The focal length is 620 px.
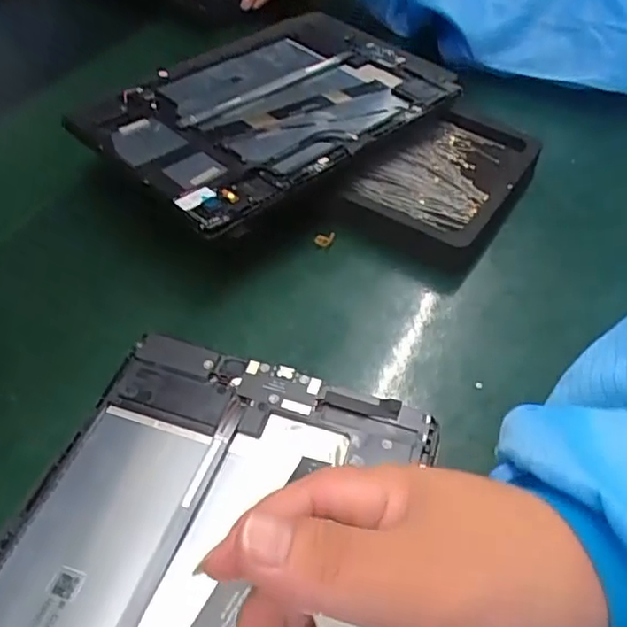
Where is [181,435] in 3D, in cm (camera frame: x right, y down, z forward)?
(-5.8, 5.3, 27.4)

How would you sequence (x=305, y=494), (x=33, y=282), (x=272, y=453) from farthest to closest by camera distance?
(x=33, y=282), (x=272, y=453), (x=305, y=494)

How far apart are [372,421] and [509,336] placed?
0.121 m

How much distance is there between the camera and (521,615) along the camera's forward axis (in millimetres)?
159

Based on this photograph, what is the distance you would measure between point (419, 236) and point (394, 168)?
0.067 metres

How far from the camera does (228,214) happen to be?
1.120 ft

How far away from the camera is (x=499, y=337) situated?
1.163 feet

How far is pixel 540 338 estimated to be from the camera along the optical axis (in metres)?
0.359

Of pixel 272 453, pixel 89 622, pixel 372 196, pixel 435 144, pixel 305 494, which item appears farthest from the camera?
pixel 435 144

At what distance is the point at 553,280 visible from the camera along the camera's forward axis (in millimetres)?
397

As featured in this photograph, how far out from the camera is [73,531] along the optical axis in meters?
0.244

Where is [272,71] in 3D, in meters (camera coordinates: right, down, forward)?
(-0.030, -0.179, 0.455)

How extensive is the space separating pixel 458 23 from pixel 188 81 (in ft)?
0.821

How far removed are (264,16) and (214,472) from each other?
1.679ft

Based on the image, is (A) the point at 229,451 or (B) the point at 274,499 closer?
(B) the point at 274,499

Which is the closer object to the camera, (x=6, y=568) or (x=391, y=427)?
(x=6, y=568)

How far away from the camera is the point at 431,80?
0.453 m

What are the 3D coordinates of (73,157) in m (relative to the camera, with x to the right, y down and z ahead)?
(-0.151, -0.098, 0.391)

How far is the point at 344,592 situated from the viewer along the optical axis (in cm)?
15.7

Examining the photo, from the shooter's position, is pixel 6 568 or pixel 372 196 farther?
pixel 372 196

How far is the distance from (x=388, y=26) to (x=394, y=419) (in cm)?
45.5

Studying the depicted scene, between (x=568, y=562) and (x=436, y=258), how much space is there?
0.242m

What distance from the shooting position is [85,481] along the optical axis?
0.259 meters
